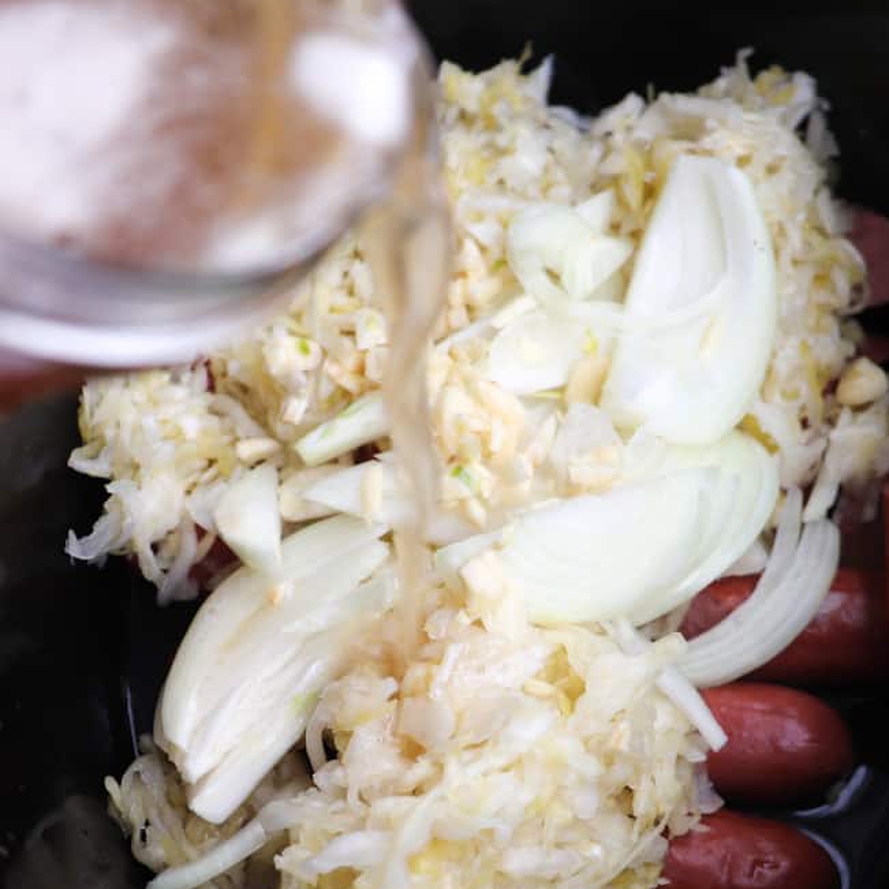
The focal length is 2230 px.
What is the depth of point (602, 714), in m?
0.449
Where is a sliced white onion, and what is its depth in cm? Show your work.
Location: (268, 660)
Edges: (189, 800), (359, 525)
Span in the image = sqrt((359 - 189)^2 + (800 - 525)^2) = 323 px
Physical span ≈ 6.7 cm
Distance = focal length * physical span / span in the image = 2230 * 6.7 / 323 = 46.3 cm
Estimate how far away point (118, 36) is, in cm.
35.8
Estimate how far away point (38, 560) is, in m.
0.472
